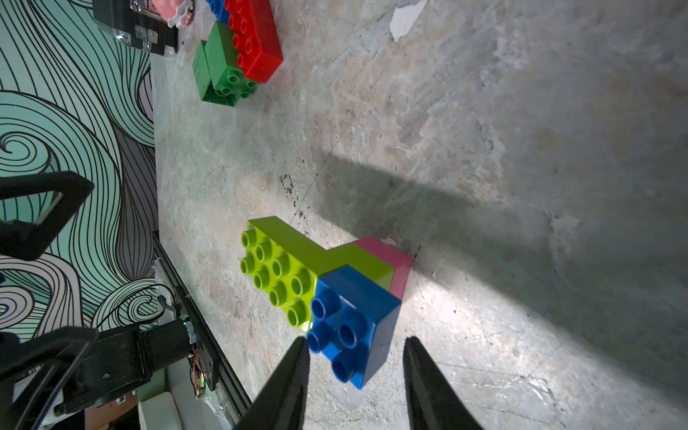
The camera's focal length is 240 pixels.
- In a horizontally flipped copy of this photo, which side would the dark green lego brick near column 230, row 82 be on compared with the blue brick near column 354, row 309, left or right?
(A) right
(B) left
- (A) right
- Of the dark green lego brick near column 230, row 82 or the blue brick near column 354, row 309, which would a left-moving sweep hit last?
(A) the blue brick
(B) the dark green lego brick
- (B) the dark green lego brick
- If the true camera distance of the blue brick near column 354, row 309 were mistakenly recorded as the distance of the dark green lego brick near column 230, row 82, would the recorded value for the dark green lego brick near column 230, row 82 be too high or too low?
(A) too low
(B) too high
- (A) too low
